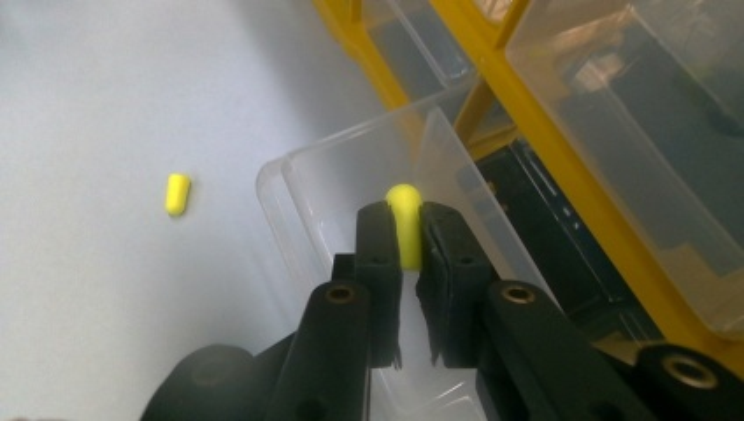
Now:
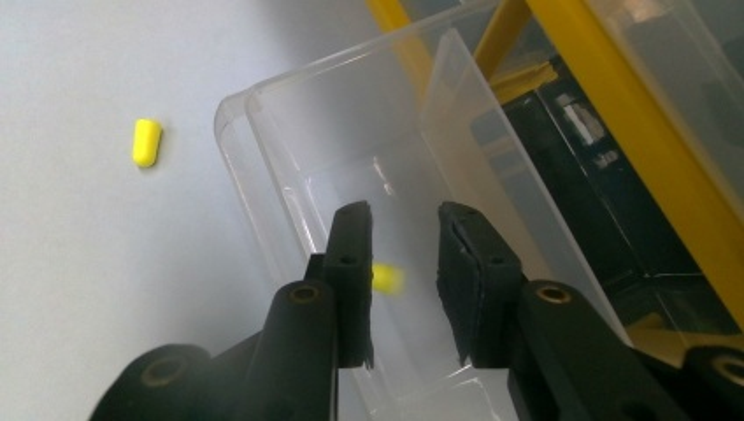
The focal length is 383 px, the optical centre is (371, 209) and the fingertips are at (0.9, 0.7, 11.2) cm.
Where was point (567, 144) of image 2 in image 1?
[538, 190]
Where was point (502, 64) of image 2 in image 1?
[477, 130]
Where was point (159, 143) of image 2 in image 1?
[187, 194]
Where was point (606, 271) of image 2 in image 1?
[577, 297]
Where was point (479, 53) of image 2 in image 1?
[458, 124]
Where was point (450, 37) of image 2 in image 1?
[435, 113]
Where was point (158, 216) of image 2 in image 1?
[186, 258]
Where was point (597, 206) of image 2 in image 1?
[566, 244]
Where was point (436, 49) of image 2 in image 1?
[425, 122]
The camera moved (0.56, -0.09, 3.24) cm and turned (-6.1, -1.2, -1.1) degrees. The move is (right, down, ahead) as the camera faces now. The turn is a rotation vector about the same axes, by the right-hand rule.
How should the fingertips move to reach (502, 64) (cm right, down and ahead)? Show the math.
In image 1: (477, 130)
Lens distortion: small
Without the rotation = (477, 130) rotated by (6.1, 1.2, 1.1) degrees = (491, 88)
Disparity in y = 88 - 64 = 24 px
Pixels from centre = 88 - 209 = -121 px
Depth = (focal length * move down - pixels from centre * move ahead) / disparity = (383 * (-0.09) - (-121) * 3.24) / 24 = (-34.47 - (-392.04)) / 24 = 357.57 / 24 = 14.9 cm
Right of the camera = (x - centre x) * depth / focal length = (502 - 371) * 14.9 / 383 = 5.1 cm
Down from the camera = (y - centre y) * depth / focal length = (64 - 209) * 14.9 / 383 = -5.6 cm
From the fingertips = (right, down, depth) - fingertips = (5.1, -5.6, 14.9) - (0.9, 0.7, 11.2) = (4.2, -6.3, 3.7) cm
If I closed now, would that point be between the fingertips? no
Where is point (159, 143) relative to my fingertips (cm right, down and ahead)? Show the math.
In image 1: (187, 194)
Lens distortion: small
Without the rotation = (187, 194) rotated by (6.1, 1.2, 1.1) degrees = (196, 150)
Disparity in x = 196 - 159 = 37 px
Pixels from centre = 196 - 371 = -175 px
Depth = (focal length * move right - pixels from centre * move ahead) / disparity = (383 * 0.56 - (-175) * 3.24) / 37 = (214.48 - (-567)) / 37 = 781.48 / 37 = 21.1 cm
Right of the camera = (x - centre x) * depth / focal length = (159 - 371) * 21.1 / 383 = -11.7 cm
Down from the camera = (y - centre y) * depth / focal length = (143 - 209) * 21.1 / 383 = -3.6 cm
From the fingertips = (right, down, depth) - fingertips = (-11.7, -3.6, 21.1) - (0.9, 0.7, 11.2) = (-12.6, -4.3, 9.9) cm
If I closed now, would that point be between the fingertips? no
